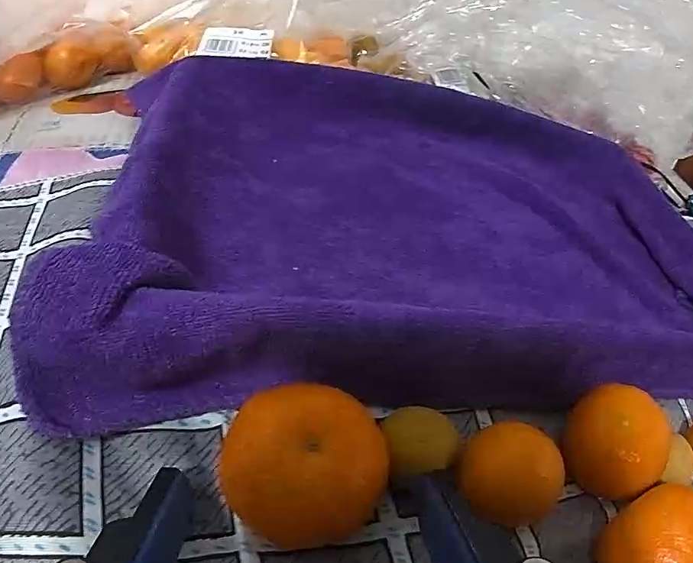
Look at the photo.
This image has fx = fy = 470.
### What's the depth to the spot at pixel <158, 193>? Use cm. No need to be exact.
approximately 15cm

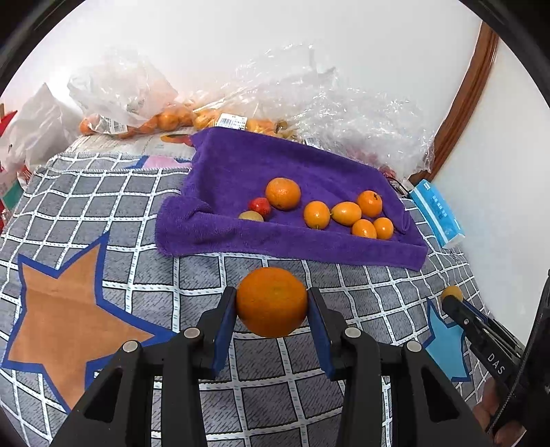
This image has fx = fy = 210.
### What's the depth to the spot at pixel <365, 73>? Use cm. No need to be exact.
approximately 35cm

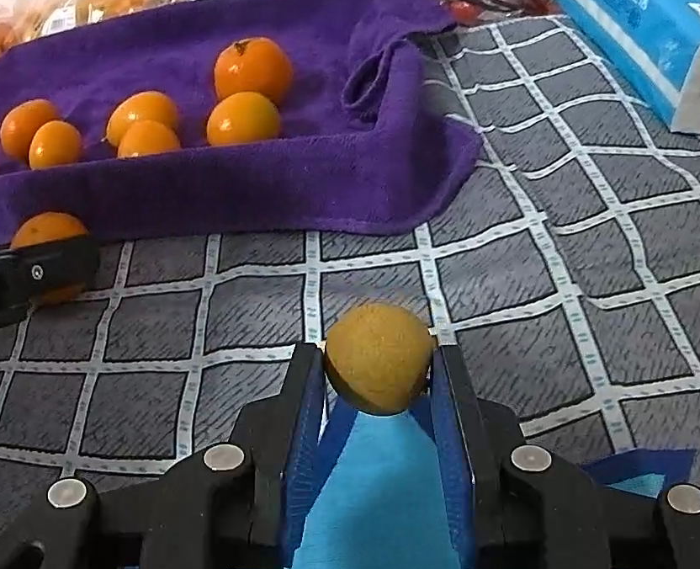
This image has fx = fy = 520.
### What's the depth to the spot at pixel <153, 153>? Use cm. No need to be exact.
approximately 21cm

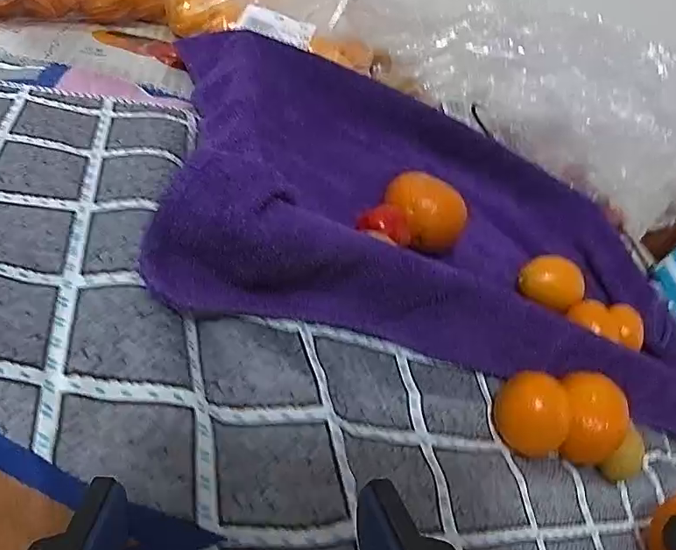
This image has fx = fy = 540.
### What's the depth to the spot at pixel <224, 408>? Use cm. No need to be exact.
approximately 14cm

